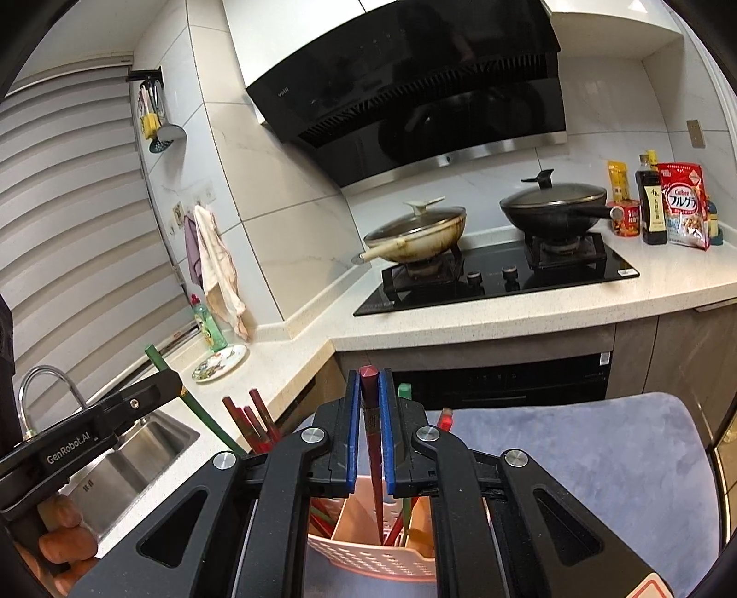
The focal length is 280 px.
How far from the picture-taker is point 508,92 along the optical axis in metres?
0.591

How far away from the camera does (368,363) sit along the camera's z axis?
714mm

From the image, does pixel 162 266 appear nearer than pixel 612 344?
No

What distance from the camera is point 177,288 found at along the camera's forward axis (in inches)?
35.48

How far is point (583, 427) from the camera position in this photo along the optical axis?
29.0 cm

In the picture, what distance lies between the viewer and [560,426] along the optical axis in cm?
31.2

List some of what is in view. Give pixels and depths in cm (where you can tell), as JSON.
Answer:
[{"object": "pink basket", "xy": [368, 558]}, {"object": "blue-grey cushioned seat", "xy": [599, 451]}, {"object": "dark red chopstick", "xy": [368, 382], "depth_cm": 11.1}]

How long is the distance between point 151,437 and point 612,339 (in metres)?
1.142

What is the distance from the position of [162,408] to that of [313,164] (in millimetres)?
980

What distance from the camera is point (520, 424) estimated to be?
34.9 cm

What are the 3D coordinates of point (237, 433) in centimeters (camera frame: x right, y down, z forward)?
(-24.4, 22.9, 45.0)

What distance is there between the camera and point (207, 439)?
0.452 metres

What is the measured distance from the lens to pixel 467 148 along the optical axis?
2.663 ft

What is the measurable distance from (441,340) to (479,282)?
186mm

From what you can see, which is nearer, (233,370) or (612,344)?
(612,344)

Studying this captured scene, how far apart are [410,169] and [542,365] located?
2.553ft

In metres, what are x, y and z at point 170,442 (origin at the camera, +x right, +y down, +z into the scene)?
(-0.454, 0.302, 0.478)
